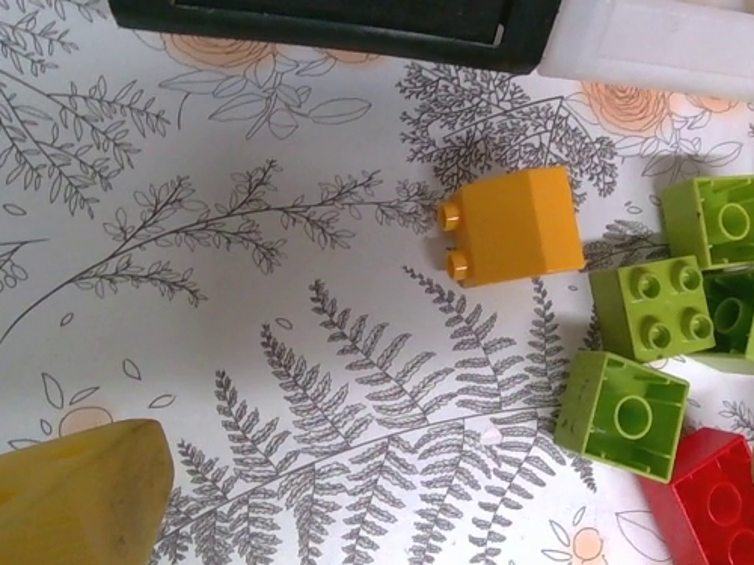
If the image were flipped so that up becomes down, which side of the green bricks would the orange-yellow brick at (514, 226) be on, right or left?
left
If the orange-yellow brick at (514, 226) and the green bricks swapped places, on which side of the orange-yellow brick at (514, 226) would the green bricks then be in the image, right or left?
left
